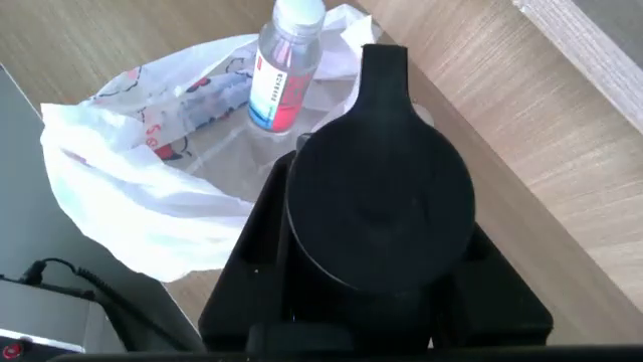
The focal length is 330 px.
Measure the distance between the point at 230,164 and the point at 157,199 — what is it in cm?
11.2

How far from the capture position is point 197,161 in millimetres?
380

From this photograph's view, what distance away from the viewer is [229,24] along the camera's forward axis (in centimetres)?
45.1

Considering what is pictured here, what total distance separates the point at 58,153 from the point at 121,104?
0.072m

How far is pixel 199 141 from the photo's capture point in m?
0.387

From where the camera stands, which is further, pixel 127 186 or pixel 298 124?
pixel 298 124

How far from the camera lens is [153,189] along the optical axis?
0.947 feet

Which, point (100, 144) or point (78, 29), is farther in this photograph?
point (78, 29)

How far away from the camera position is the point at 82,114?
251 millimetres

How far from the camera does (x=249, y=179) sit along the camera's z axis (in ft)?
1.281

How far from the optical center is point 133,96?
1.069ft

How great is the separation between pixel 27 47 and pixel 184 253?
0.312 meters

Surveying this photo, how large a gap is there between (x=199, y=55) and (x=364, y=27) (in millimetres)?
177

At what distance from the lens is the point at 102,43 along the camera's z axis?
399 millimetres

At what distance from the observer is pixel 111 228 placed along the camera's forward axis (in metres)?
0.284

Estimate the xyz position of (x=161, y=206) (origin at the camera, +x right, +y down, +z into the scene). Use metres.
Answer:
(-0.140, 0.028, 0.291)

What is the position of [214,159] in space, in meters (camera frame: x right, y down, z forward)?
(-0.122, -0.019, 0.386)

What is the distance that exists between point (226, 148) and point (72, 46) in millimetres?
220

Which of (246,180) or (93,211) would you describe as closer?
(93,211)

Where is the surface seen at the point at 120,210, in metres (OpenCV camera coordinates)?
(-0.173, 0.031, 0.284)

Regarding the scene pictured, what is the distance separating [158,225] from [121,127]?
3.55 inches
